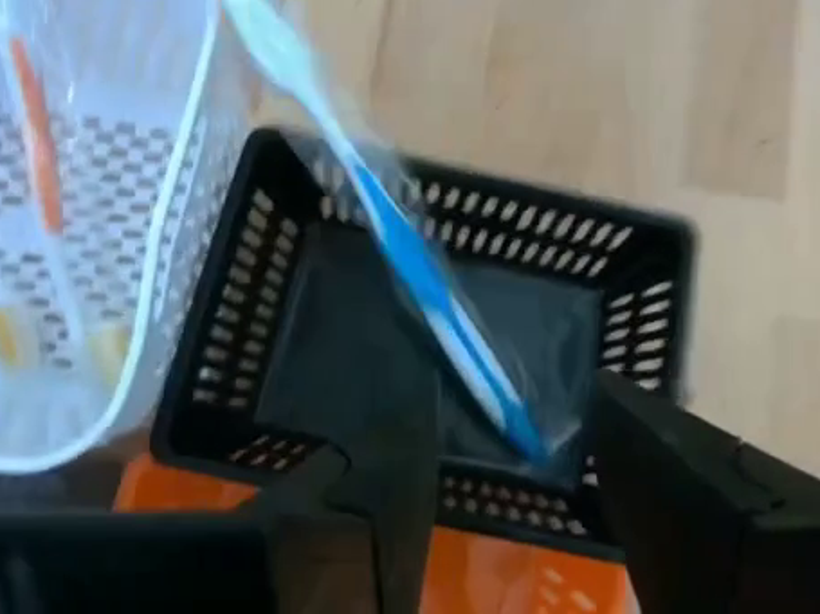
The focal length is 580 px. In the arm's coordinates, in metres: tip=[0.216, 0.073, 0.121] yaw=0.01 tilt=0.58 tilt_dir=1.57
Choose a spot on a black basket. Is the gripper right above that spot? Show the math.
Black basket: pixel (298, 325)
Spot straight below the gripper: (480, 405)
Offset right in the image ≈ -0.071 m
Offset up in the image ≈ 0.031 m
Image right, in the arm's axes = (cos(yaw), sin(yaw)) = (cos(0.01), sin(0.01)) = (1.000, 0.010)
Image up, in the arm's axes = (-sin(yaw), cos(yaw)) = (-0.010, 1.000)
Move = offset right × image right + offset up × image up = -0.071 × (1.000, 0.010) + 0.031 × (-0.010, 1.000) = (-0.071, 0.030) m
Goal = tip + move = (0.216, 0.073) + (-0.071, 0.030) = (0.145, 0.103) m
Distance to move = √((-0.071)² + 0.030²) = 0.077 m
Lined up (within 0.02 m)? 0.077 ≥ 0.02, so no
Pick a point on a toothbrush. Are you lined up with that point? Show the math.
Toothbrush: pixel (282, 54)
Spot straight below the gripper: (480, 405)
Offset right in the image ≈ -0.065 m
Offset up in the image ≈ 0.108 m
Image right, in the arm's axes = (cos(yaw), sin(yaw)) = (cos(0.01), sin(0.01)) = (1.000, 0.010)
Image up, in the arm's axes = (-sin(yaw), cos(yaw)) = (-0.010, 1.000)
Move = offset right × image right + offset up × image up = -0.065 × (1.000, 0.010) + 0.108 × (-0.010, 1.000) = (-0.066, 0.107) m
Goal = tip + move = (0.216, 0.073) + (-0.066, 0.107) = (0.150, 0.180) m
Distance to move = √((-0.066)² + 0.107²) = 0.126 m
Lined up (within 0.02 m)? 0.126 ≥ 0.02, so no
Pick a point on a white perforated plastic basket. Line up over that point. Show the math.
White perforated plastic basket: pixel (150, 130)
Spot straight below the gripper: (480, 405)
Offset right in the image ≈ -0.138 m
Offset up in the image ≈ 0.112 m
Image right, in the arm's axes = (cos(yaw), sin(yaw)) = (cos(0.01), sin(0.01)) = (1.000, 0.010)
Image up, in the arm's axes = (-sin(yaw), cos(yaw)) = (-0.010, 1.000)
Move = offset right × image right + offset up × image up = -0.138 × (1.000, 0.010) + 0.112 × (-0.010, 1.000) = (-0.139, 0.111) m
Goal = tip + move = (0.216, 0.073) + (-0.139, 0.111) = (0.077, 0.184) m
Distance to move = √((-0.139)² + 0.111²) = 0.178 m
Lined up before moving (within 0.02 m)? 0.178 ≥ 0.02, so no
